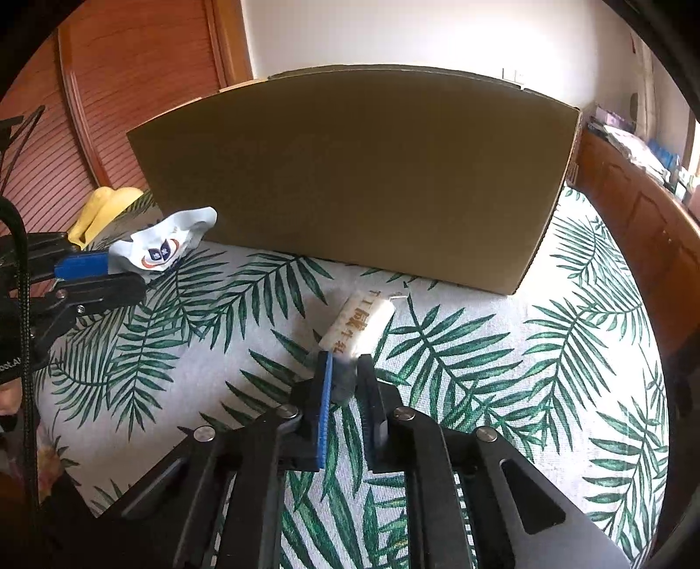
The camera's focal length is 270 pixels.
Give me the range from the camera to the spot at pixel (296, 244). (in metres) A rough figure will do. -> ~0.19 m.
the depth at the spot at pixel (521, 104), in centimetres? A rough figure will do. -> ~7 cm.
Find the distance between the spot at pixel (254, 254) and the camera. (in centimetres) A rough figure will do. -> ~20 cm.
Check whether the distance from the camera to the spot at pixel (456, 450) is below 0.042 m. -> No.
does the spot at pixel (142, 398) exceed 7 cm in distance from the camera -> Yes.
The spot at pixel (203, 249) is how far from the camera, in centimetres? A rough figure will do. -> ~21 cm.
